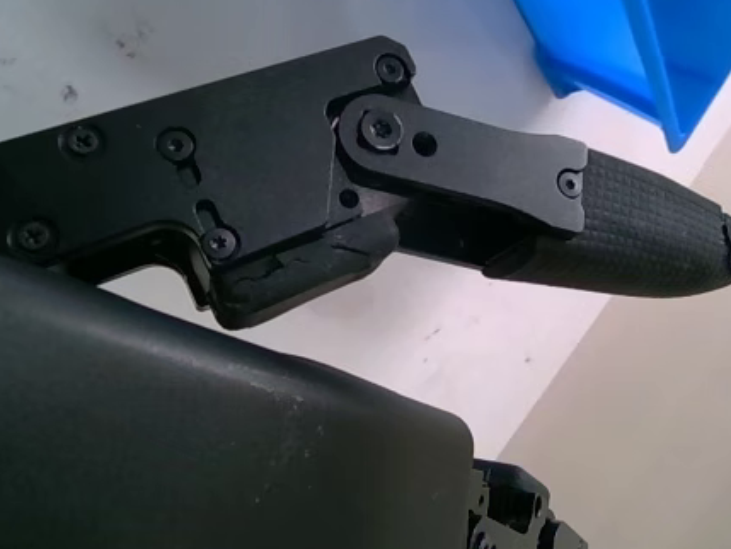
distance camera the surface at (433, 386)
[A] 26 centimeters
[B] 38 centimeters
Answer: B
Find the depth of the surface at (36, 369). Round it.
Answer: 6 centimeters
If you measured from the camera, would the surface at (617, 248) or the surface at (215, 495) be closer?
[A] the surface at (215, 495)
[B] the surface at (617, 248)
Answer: A
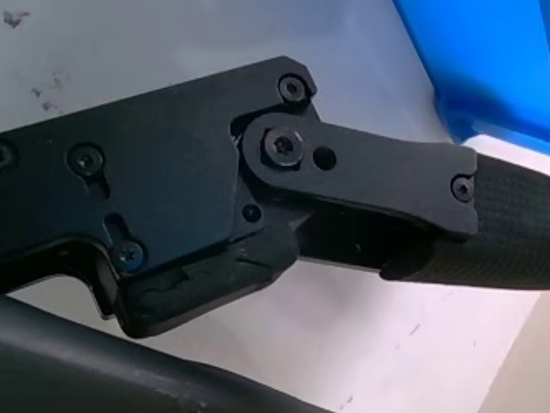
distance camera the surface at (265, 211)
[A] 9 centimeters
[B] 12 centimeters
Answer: A
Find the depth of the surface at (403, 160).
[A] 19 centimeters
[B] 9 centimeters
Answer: B
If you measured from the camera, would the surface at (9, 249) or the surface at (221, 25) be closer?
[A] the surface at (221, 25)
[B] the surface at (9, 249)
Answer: B
